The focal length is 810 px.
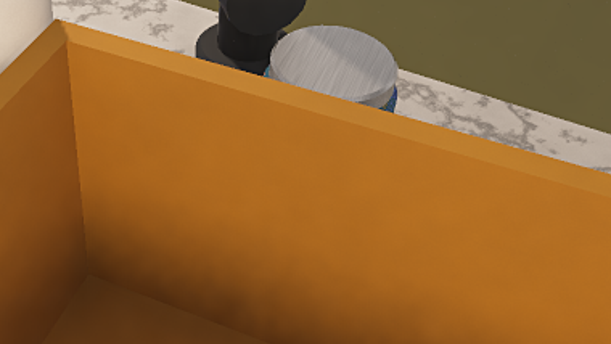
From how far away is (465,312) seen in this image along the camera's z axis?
1.255ft

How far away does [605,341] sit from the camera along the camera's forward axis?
36.7 cm

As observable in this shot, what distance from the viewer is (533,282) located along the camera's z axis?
1.173 feet

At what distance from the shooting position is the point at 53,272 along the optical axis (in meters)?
0.414

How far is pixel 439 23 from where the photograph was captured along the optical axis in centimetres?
179.6

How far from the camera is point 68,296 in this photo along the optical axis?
44.4cm

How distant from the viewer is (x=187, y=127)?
361 mm
